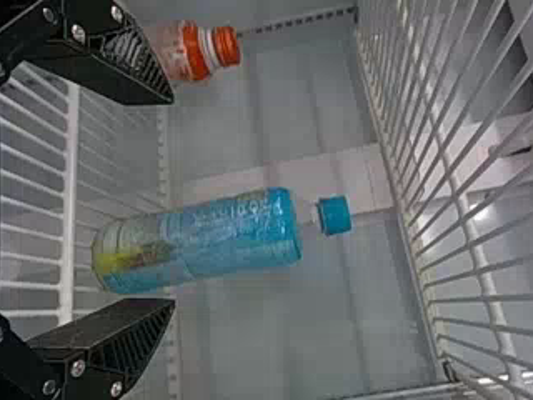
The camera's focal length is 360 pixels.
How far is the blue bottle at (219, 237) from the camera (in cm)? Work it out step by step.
Physical size ≈ 20.4 cm
Opposite edges: (93, 261), (349, 213)
Size in the image = sqrt((349 - 93)^2 + (261 - 213)^2) = 260 px
Depth = focal length * physical size / size in the image = 360 * 20.4 / 260 = 28.2 cm
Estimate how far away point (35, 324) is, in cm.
42.8
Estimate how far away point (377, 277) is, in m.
0.421
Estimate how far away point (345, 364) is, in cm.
40.1
